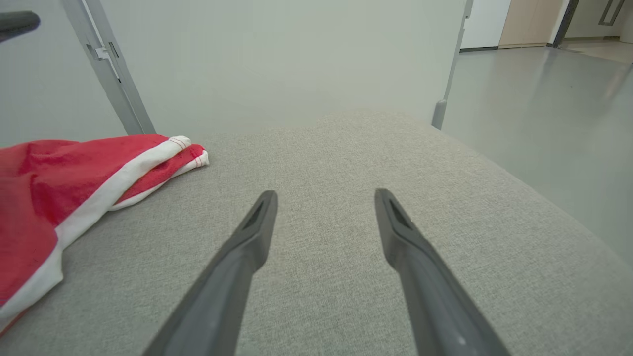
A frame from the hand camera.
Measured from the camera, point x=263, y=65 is 67.2 cm away.
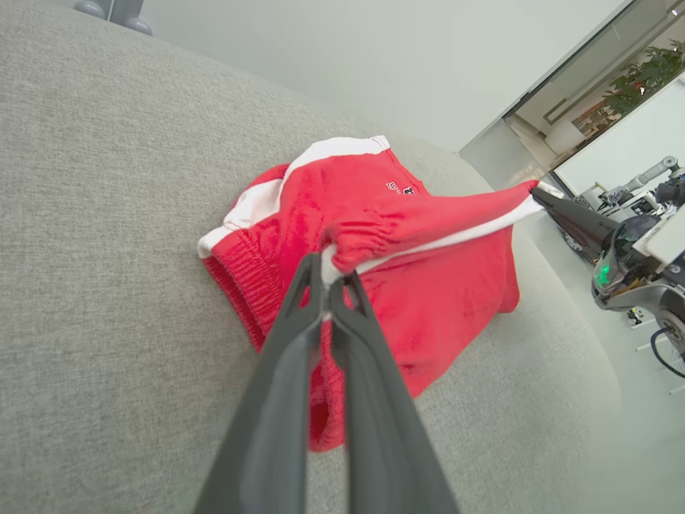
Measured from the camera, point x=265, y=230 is 18.2 cm away.
